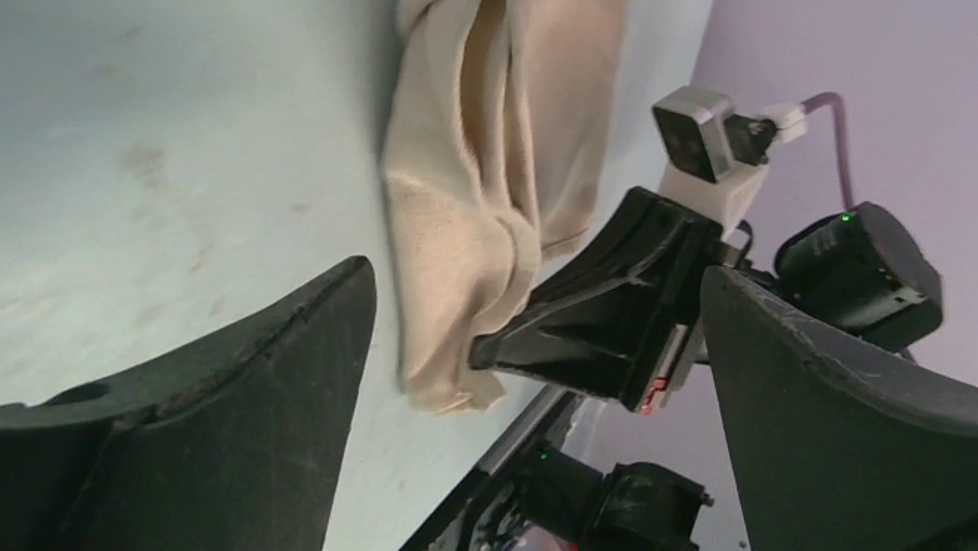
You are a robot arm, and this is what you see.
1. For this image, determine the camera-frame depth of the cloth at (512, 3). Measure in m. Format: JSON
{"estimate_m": 0.209}
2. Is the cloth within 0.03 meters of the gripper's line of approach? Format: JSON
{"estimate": true}
